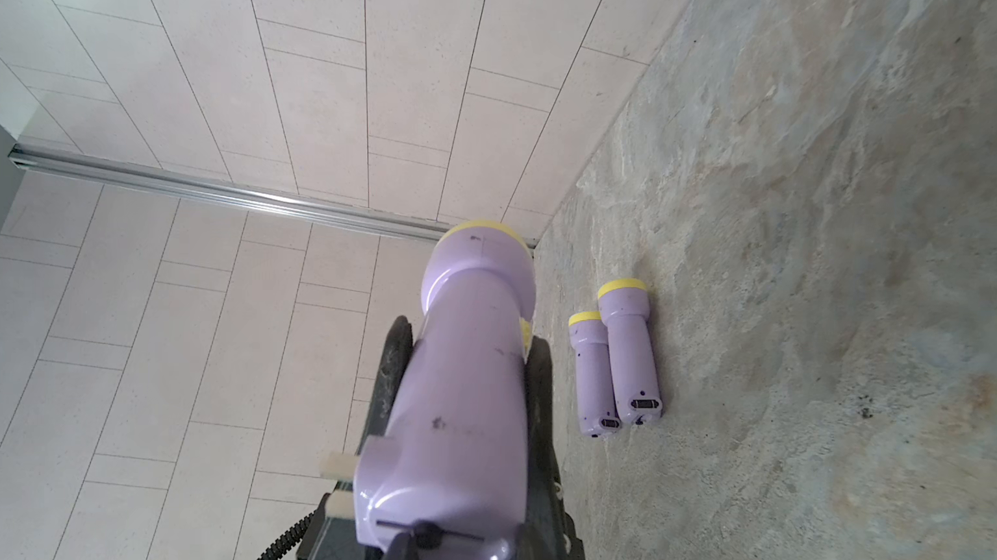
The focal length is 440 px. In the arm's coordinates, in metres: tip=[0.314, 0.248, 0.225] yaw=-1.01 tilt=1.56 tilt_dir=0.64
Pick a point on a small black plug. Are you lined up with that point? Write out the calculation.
Small black plug: pixel (428, 533)
Spot straight below the gripper: (463, 547)
Gap right in the picture ≈ 0.001 m
Gap up in the picture ≈ 0.002 m
Picture right, in the arm's axes = (cos(yaw), sin(yaw)) = (cos(-1.01), sin(-1.01)) = (0.532, -0.847)
Picture up, in the arm's axes = (-sin(yaw), cos(yaw)) = (0.847, 0.532)
Move = gap right × picture right + gap up × picture up = 0.001 × (0.532, -0.847) + 0.002 × (0.847, 0.532) = (0.002, 0.000) m
Goal = tip + move = (0.314, 0.248) + (0.002, 0.000) = (0.316, 0.248) m
Distance to move = √(0.002² + 0.000²) = 0.002 m
Lined up (within 0.02 m)? 0.002 < 0.02, so yes
